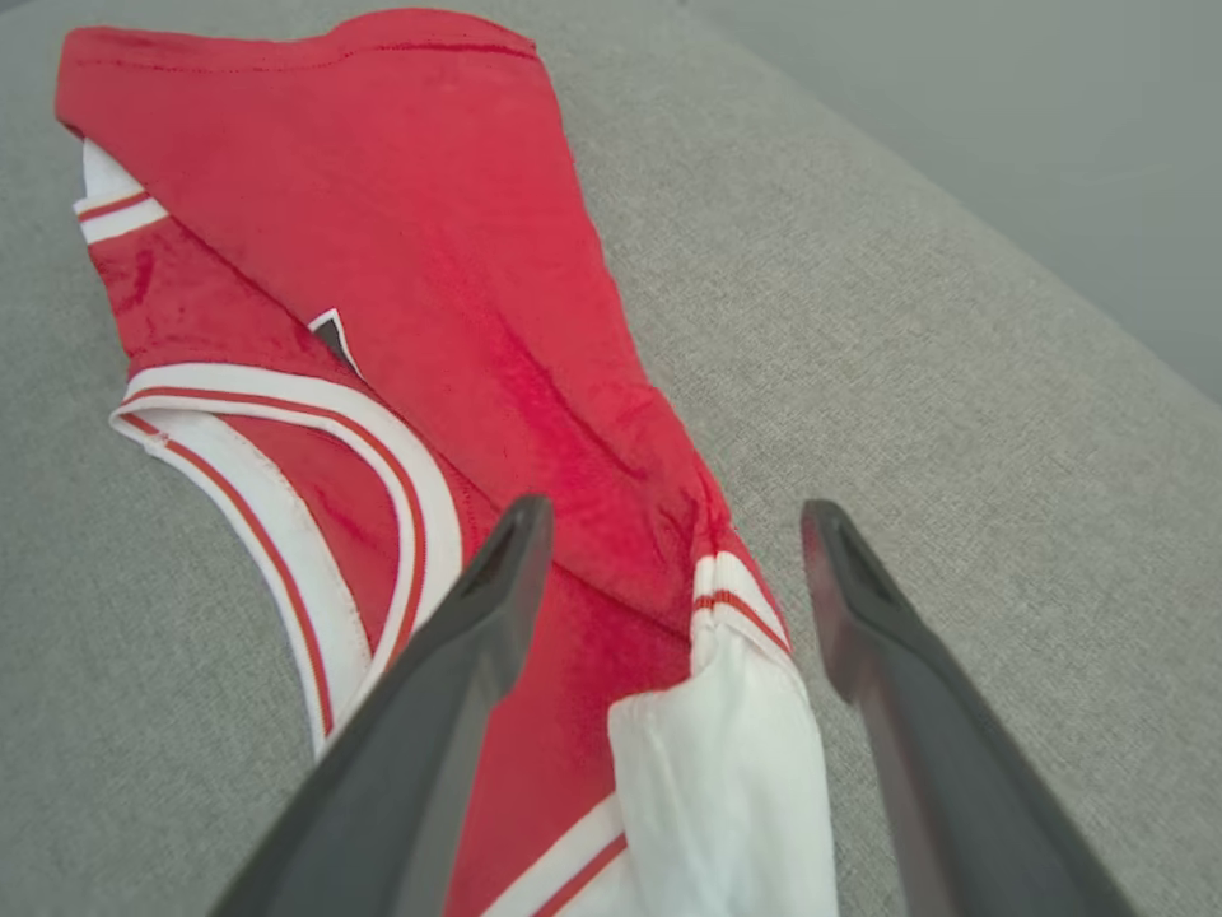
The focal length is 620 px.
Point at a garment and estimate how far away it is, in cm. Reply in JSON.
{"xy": [413, 231], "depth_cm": 23.3}
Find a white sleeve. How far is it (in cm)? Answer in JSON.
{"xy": [718, 766], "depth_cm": 14.4}
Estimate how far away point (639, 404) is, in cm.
19.8
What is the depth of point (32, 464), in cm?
21.8
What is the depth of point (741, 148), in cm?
30.6
